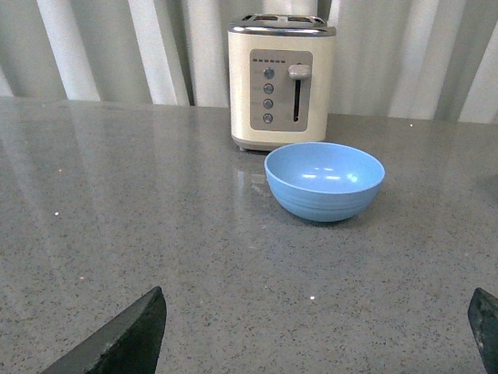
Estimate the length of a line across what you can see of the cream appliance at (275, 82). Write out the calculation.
True size: about 14.2 cm
Edge pixels: (230, 82), (330, 82)
Size in the image = 330 - 230 = 100 px
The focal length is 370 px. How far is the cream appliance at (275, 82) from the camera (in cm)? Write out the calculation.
Depth = focal length * true size / size in the image = 370 * 14.2 / 100 = 52.5 cm
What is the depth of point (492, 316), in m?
0.090
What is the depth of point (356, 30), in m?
0.700
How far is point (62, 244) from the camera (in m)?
0.359
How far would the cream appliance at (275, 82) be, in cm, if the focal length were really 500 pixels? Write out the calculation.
Depth = focal length * true size / size in the image = 500 * 14.2 / 100 = 71.0 cm
